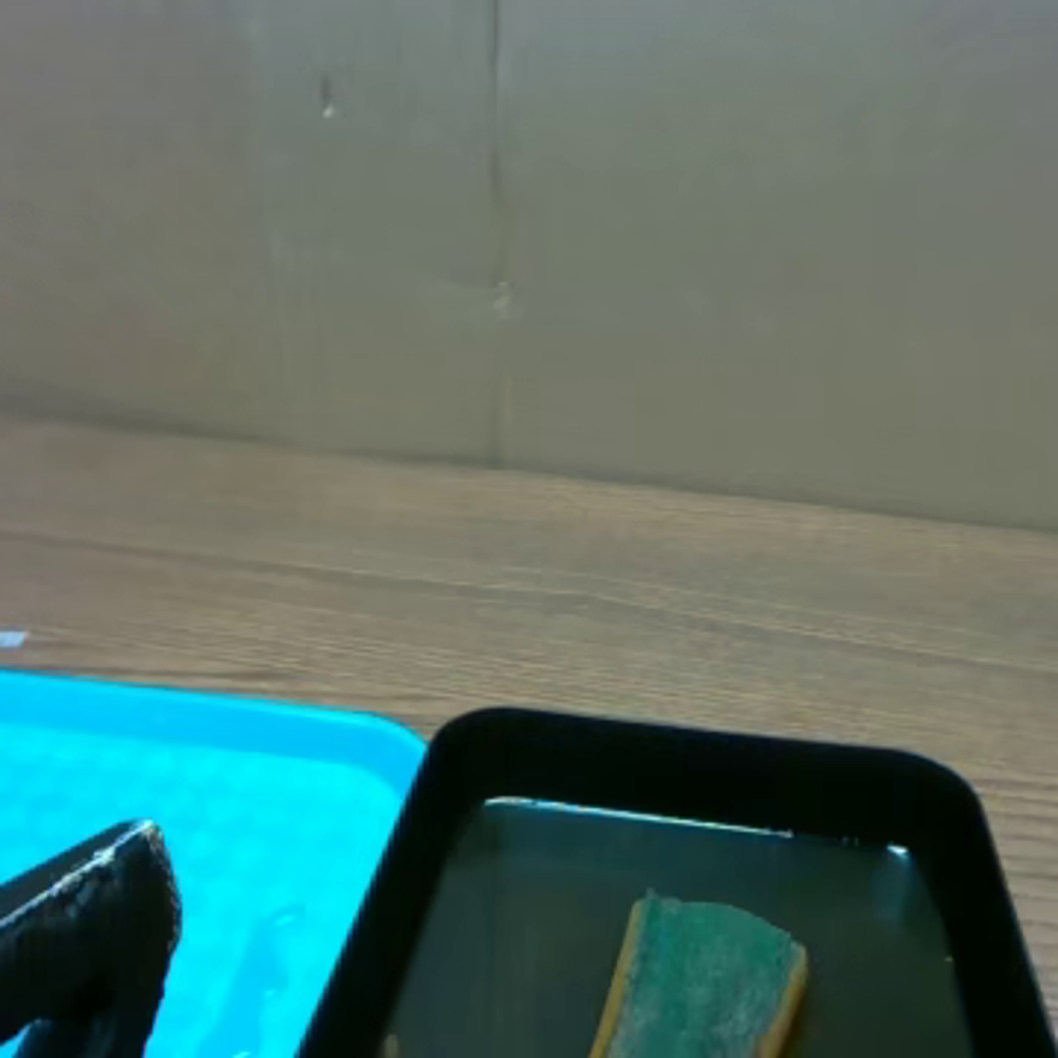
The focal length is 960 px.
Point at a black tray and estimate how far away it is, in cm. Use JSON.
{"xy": [833, 839], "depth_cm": 34.8}
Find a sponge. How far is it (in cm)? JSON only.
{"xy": [709, 968], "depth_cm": 26.5}
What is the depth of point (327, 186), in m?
0.582
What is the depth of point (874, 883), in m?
0.331
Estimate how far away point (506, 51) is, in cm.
53.3
